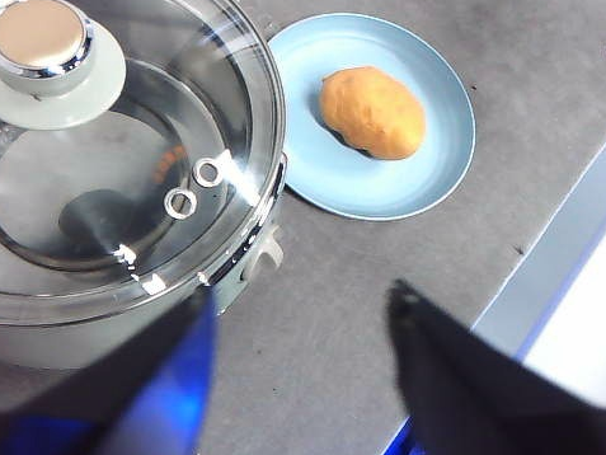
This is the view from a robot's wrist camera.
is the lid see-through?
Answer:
Yes, the lid is transparent.
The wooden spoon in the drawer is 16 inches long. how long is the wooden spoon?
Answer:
16 inches
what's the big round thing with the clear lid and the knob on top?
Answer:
a cooking pot
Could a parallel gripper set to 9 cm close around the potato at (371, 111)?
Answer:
Yep.
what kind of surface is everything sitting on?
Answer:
a grey tabletop or counter
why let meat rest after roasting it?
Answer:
Resting helps the meat hold on to its juices when it's cut.
